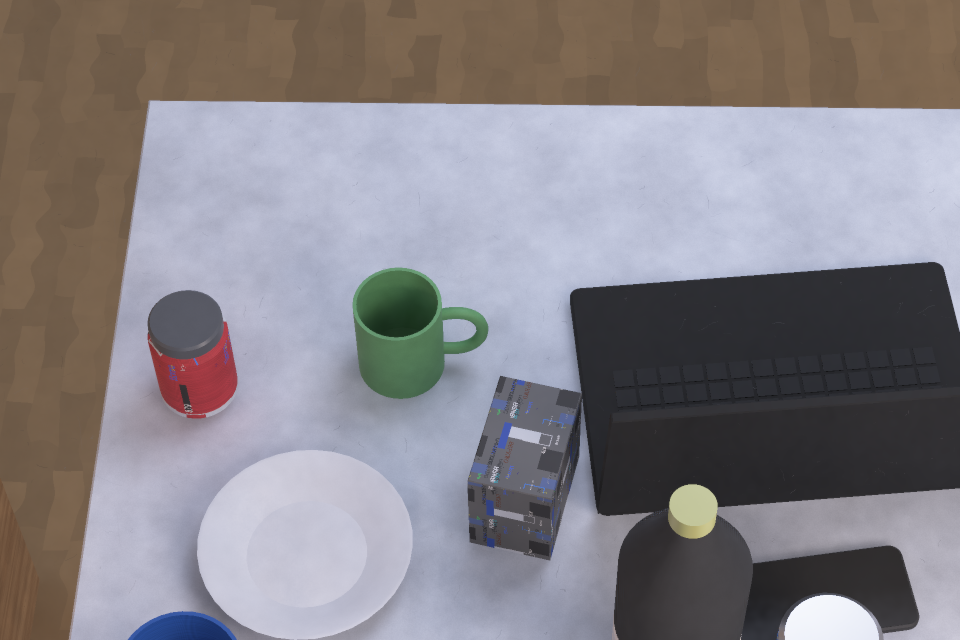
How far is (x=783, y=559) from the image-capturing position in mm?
1667

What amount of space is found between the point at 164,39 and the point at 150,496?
1665mm

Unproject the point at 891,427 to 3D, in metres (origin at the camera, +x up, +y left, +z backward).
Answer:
(-0.078, -0.299, -1.568)

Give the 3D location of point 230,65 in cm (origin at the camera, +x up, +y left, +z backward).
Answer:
(38.1, 37.4, -323.5)

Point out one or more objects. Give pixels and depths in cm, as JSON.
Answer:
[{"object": "plate", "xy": [304, 544], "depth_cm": 168.4}, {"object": "mug", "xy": [403, 315], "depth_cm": 178.5}]

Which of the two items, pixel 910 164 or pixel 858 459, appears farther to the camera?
pixel 910 164

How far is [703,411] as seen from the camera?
1516mm

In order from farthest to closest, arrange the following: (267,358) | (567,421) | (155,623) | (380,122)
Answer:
(380,122) > (267,358) > (567,421) > (155,623)

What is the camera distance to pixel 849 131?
6.294ft

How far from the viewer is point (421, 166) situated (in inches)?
74.91

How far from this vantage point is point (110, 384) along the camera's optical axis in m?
1.776

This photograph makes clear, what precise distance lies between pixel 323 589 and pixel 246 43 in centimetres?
173.2

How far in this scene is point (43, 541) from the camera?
2775 millimetres

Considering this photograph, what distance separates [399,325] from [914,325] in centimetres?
42.6

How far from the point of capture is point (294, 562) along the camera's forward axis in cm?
167.5

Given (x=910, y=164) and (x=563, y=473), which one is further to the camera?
(x=910, y=164)

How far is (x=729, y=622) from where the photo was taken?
140.4 centimetres

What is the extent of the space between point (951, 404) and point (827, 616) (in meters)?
0.174
